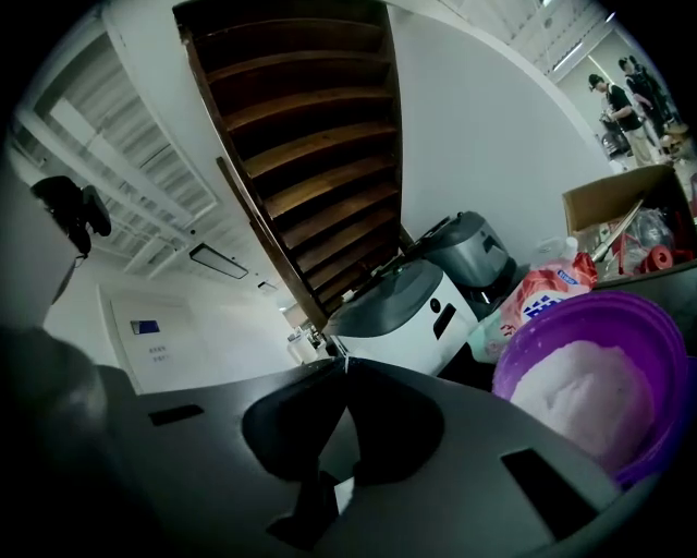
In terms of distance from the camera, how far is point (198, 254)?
131.9cm

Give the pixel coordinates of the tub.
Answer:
(594, 398)

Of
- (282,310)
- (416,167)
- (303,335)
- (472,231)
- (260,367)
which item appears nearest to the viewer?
(472,231)

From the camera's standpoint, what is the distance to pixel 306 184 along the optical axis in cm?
102.6

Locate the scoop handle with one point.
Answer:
(346, 494)

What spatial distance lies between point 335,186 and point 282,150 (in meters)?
0.43

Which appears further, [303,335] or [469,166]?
[303,335]

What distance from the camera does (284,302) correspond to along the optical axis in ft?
16.00

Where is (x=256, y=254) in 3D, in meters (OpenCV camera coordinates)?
(-1.639, -0.423, 2.762)

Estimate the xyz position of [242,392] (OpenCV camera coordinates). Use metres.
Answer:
(-0.041, 0.045, 0.050)

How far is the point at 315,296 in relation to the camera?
1.67 metres

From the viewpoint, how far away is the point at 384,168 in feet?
3.99

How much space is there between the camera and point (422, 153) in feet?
3.41

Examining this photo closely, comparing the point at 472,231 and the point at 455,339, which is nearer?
the point at 455,339

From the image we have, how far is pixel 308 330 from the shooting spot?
5.15 m

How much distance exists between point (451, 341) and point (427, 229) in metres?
1.31

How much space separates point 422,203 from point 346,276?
1.09 meters

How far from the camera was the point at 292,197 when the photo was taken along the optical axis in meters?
0.99

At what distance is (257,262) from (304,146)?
2.71 m
